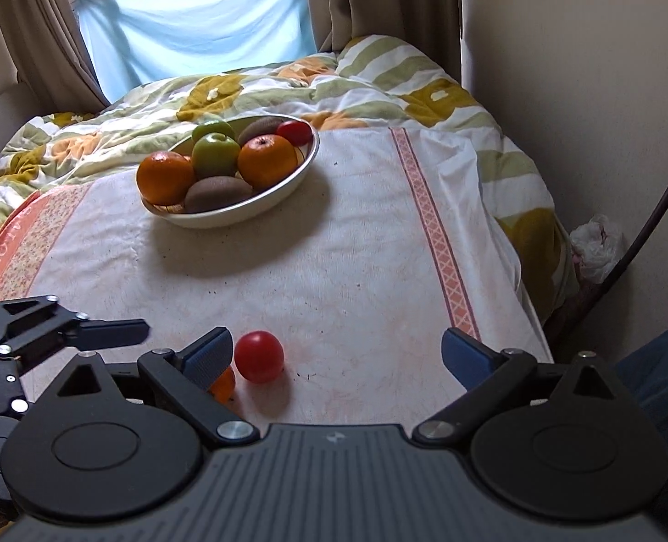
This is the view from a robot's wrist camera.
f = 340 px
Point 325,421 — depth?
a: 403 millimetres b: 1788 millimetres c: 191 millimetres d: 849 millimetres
c
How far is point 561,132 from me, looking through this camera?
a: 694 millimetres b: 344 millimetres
a
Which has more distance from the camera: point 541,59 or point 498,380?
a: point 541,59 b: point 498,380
a
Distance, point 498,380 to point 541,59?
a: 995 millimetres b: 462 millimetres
a
